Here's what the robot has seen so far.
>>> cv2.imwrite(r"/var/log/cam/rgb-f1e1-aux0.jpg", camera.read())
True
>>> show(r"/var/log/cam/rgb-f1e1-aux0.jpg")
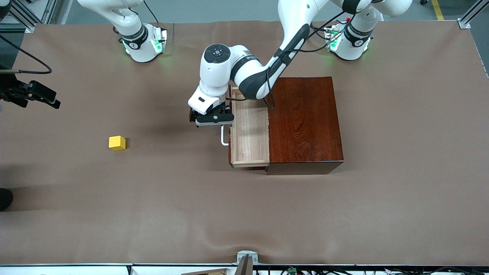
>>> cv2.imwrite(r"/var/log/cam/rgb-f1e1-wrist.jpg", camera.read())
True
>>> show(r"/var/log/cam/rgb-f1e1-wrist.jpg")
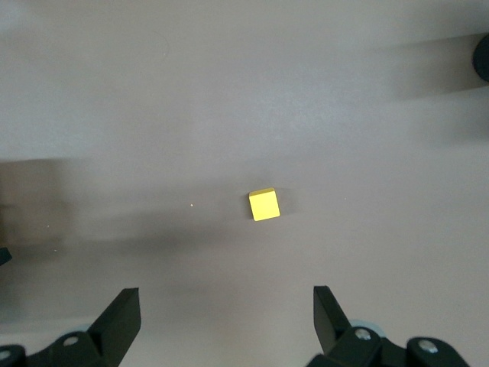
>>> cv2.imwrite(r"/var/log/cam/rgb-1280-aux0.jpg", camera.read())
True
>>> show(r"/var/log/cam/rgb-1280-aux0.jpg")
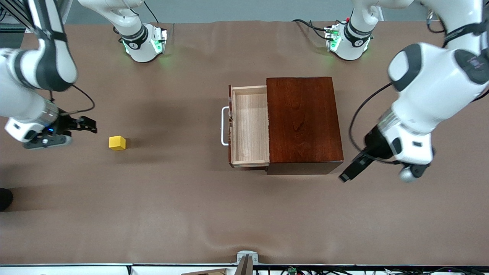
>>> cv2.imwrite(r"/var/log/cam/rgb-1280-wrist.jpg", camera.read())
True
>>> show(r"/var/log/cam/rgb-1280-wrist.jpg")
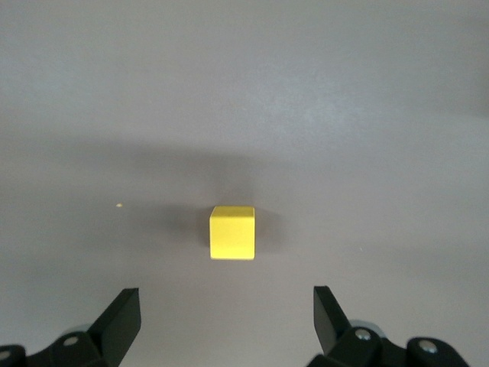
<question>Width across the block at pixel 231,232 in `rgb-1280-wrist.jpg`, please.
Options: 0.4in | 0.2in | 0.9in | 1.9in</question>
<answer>1.9in</answer>
